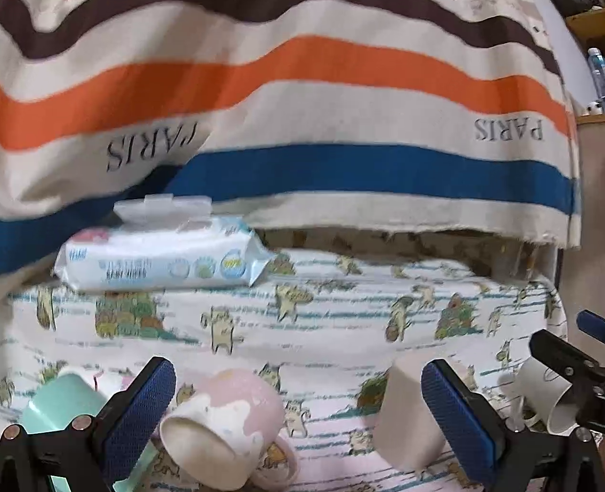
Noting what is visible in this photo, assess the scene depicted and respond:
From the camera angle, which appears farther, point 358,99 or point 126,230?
point 358,99

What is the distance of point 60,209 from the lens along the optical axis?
0.215 meters

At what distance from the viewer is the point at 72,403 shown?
13.2cm

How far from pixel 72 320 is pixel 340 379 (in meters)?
0.307

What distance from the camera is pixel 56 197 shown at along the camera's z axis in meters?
0.205

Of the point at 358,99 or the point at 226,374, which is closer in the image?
the point at 226,374

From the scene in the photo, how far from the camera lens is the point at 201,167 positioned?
1.056ft

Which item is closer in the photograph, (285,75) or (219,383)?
(219,383)

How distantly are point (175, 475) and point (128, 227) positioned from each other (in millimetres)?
258

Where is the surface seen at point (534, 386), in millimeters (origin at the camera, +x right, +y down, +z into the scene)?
(310, 174, 263)

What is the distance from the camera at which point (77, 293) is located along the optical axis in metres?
0.228

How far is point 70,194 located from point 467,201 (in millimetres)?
500

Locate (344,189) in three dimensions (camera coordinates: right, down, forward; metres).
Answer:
(0.052, -0.071, 0.359)

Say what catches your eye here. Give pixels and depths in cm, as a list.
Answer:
- pink mug [226,427]: 17.3 cm

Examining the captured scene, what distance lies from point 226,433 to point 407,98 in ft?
1.333

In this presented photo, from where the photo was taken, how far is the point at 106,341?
242 mm

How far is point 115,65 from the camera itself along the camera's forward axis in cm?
19.1

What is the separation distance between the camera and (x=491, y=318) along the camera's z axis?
374 millimetres
